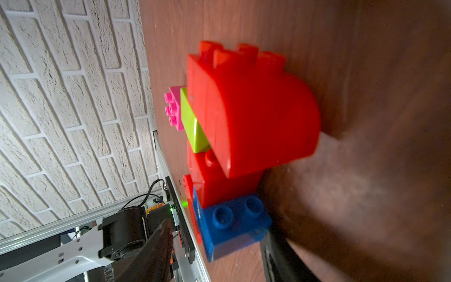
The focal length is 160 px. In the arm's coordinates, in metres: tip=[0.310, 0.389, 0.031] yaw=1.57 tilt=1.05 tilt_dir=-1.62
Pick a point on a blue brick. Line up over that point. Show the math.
Blue brick: at (234, 223)
Spot straight below the gripper: (249, 212)
Offset right in the picture ≈ 0.013 m (measured in the arm's xy plane; from this camera angle, the point appears left of the landing spot)
Offset up in the picture ≈ 0.017 m (measured in the arm's xy plane; from this camera angle, the point appears below the landing spot)
Picture right, in the arm's axes = (cos(yaw), sin(yaw)) = (cos(1.57), sin(1.57)) = (0.001, 1.000)
Picture up, in the arm's axes = (-sin(yaw), cos(yaw)) = (-1.000, 0.001)
Move = offset right × picture right + offset up × picture up = 0.013 × (0.001, 1.000) + 0.017 × (-1.000, 0.001) = (-0.017, 0.013) m
Goal = tip + move = (0.310, 0.389) + (-0.017, 0.013) = (0.293, 0.402) m
Length of the move = √((-0.017)² + 0.013²) = 0.021 m
Lined up to begin with (within 0.02 m)? 0.021 ≥ 0.02, so no
